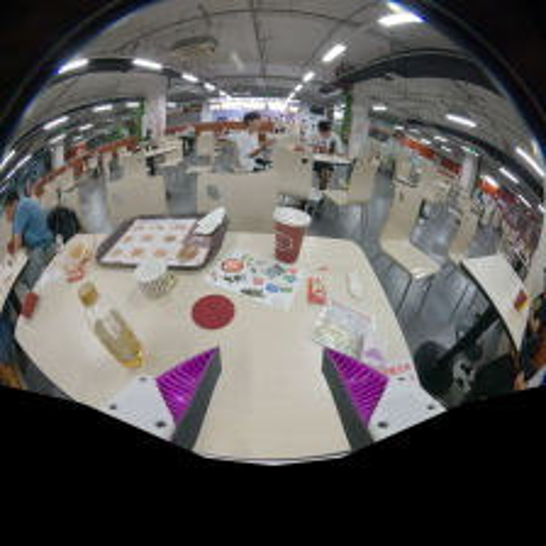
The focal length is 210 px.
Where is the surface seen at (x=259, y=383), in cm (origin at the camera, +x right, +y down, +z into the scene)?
(-2.4, 18.0, 30.9)

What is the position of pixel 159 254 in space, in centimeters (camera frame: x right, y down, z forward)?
(-31.9, -4.8, 53.2)

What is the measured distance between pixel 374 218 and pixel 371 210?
0.904ft

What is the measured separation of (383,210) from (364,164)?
1688 mm

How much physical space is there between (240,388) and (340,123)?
23.568 ft

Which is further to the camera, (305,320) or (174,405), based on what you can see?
(305,320)

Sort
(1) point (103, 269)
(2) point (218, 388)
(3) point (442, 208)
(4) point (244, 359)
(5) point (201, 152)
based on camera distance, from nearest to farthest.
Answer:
(2) point (218, 388)
(4) point (244, 359)
(1) point (103, 269)
(5) point (201, 152)
(3) point (442, 208)

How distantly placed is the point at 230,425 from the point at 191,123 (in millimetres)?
7709

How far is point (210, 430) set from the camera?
237 mm

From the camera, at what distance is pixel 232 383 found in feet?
0.999

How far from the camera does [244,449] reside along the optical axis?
0.719 feet

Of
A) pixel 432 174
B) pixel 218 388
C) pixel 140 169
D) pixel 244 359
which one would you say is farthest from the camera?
pixel 432 174

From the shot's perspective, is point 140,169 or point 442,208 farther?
point 442,208

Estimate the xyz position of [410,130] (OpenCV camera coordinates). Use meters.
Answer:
(4.706, -4.880, 4.845)

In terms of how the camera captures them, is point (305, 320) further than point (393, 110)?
No

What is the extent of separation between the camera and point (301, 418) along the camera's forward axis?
0.267m

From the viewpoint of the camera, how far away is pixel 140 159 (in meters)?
1.758

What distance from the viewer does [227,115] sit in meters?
5.554

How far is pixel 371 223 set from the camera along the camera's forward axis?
251.2 centimetres

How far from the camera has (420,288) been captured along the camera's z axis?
62.92 inches

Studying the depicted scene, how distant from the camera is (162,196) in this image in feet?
2.635

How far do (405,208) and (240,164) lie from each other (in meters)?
1.900

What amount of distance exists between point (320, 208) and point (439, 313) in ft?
6.285
